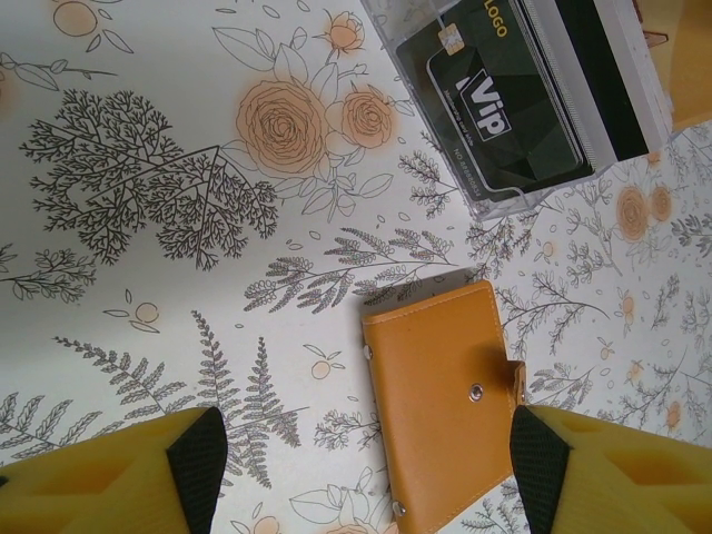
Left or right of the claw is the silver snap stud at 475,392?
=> Right.
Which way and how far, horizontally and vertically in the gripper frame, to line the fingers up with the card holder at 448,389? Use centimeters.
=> Right 4 cm and down 7 cm.
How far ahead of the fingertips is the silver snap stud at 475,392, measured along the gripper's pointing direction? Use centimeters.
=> 10 cm.
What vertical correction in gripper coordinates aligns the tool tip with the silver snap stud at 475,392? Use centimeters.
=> Down 8 cm.
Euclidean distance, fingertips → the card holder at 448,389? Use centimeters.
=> 12 cm.
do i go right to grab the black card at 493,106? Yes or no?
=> Yes.
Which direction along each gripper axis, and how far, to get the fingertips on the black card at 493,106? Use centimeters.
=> Right 6 cm, up 5 cm and forward 14 cm.
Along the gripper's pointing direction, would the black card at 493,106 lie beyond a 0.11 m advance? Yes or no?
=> Yes.
